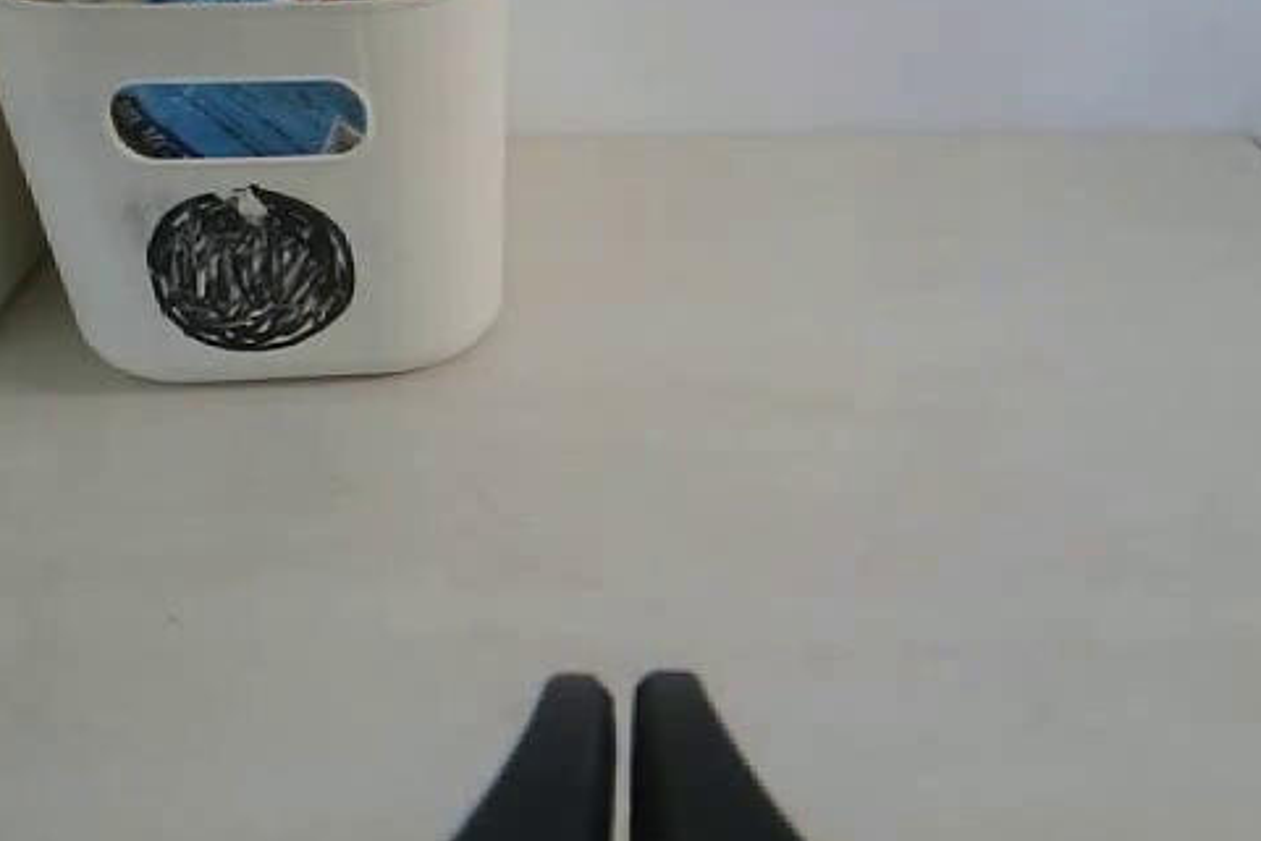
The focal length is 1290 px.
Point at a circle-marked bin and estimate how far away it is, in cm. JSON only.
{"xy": [357, 263], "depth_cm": 44.2}
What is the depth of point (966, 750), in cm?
34.0
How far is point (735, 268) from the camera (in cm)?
55.4
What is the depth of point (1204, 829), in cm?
32.1
